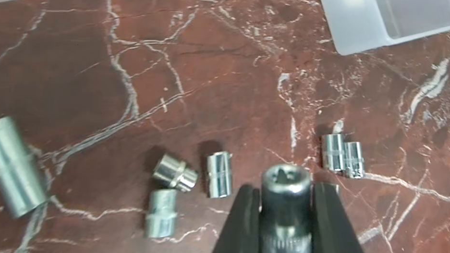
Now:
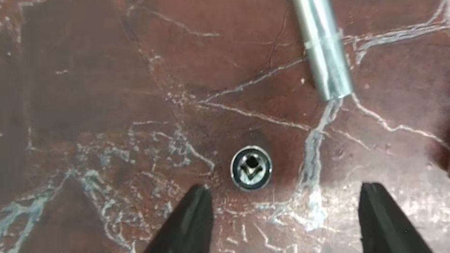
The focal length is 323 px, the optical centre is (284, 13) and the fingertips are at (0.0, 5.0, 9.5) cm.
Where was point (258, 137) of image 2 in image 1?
out of view
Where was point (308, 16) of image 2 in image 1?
out of view
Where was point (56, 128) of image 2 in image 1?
out of view
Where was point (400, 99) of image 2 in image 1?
[101, 189]
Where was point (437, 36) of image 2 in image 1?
[128, 130]
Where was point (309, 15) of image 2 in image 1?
out of view
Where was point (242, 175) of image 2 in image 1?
out of view
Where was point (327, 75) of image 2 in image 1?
[19, 195]
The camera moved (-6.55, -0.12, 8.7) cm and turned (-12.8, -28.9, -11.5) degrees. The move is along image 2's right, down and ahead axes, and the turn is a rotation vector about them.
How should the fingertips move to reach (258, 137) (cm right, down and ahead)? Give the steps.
In image 1: out of view, so can't triangulate
Depth ≈ 14.9 cm
Right of the camera ≈ -1.2 cm
Down from the camera ≈ 5.3 cm
From the fingertips = (right, down, depth) - fingertips = (-1.2, 5.3, 14.9) - (0.0, 5.0, 9.5) = (-1.2, 0.3, 5.4) cm
If I closed now, would that point be between the fingertips? no
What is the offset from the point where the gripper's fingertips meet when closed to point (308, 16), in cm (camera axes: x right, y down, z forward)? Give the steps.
In image 1: out of view, so can't triangulate
Depth ≈ 14.0 cm
Right of the camera = (x - centre x) · depth / focal length = (308 - 284) · 14.0 / 323 = 1.0 cm
Down from the camera = (y - centre y) · depth / focal length = (16 - 13) · 14.0 / 323 = 0.1 cm
From the fingertips = (right, down, depth) - fingertips = (1.0, 0.1, 14.0) - (0.0, 5.0, 9.5) = (1.0, -4.9, 4.5) cm
If I closed now, would that point be between the fingertips? no
